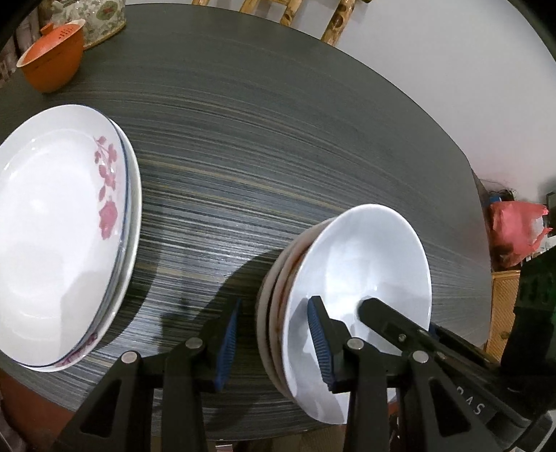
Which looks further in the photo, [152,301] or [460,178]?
[460,178]

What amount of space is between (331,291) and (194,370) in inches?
4.09

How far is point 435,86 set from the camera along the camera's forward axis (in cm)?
34.3

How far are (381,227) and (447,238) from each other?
0.875 ft

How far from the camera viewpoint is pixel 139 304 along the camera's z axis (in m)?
0.116

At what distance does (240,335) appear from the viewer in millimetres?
137

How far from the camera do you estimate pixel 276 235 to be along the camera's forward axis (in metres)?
0.166

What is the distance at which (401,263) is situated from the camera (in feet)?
0.414

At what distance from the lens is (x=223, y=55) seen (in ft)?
0.665

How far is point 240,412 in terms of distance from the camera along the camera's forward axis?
0.388 ft

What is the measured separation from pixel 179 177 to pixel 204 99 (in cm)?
8.6

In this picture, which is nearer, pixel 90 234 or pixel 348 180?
pixel 90 234

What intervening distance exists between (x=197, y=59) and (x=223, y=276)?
0.232m

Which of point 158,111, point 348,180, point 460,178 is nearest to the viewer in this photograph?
point 158,111

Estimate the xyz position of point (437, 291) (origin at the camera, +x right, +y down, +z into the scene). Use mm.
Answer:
(220, 86, 240)

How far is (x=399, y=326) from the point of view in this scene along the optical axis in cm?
10.7

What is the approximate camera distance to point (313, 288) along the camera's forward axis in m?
0.135

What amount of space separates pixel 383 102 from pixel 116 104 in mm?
383

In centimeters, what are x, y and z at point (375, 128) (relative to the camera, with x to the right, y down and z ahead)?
(13.5, -13.7, 26.8)

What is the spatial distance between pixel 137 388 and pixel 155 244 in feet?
0.334

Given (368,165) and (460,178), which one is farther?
(460,178)

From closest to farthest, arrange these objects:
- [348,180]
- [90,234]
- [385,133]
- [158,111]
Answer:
[90,234], [158,111], [348,180], [385,133]

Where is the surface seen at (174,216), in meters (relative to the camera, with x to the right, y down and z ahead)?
(-0.070, -0.007, 0.141)
